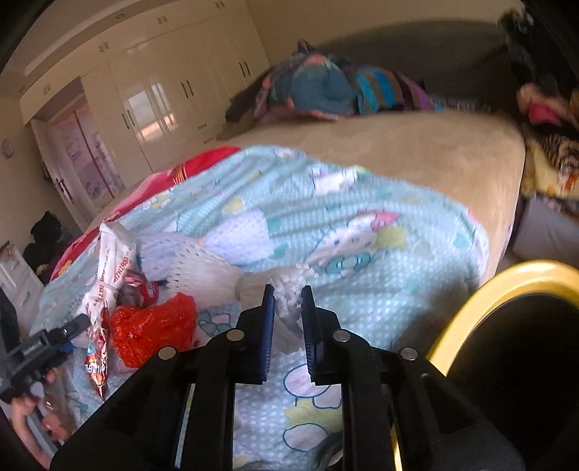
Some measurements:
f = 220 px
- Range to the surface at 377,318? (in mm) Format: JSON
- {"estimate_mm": 150}
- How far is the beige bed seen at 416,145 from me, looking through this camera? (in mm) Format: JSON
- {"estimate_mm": 436}
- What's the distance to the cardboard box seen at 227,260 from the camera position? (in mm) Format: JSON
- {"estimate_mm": null}
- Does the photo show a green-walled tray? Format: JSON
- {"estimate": false}
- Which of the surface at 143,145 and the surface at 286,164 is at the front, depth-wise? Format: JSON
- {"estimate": "surface at 286,164"}
